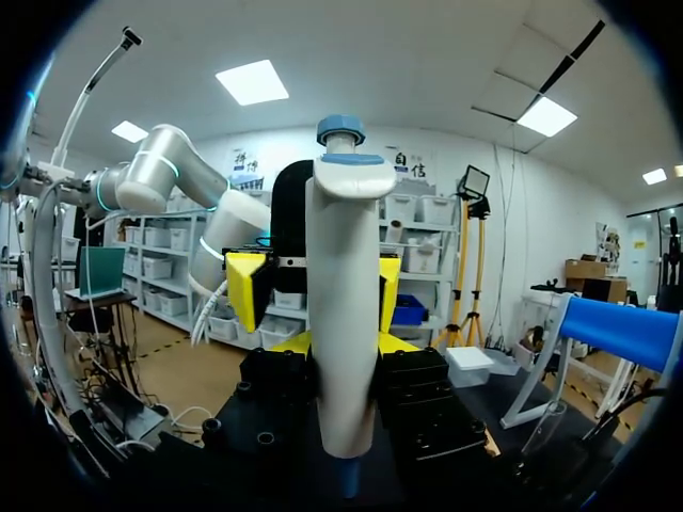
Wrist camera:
What's the z-distance of the spot at pixel 312,99 from the camera? Round it. Answer: About 196 centimeters
Looking at this photo, what's the depth of the spot at pixel 529,244? Round it. Answer: About 214 centimeters
What's the range from the camera to the spot at pixel 443,97? Round it. Answer: About 167 centimeters
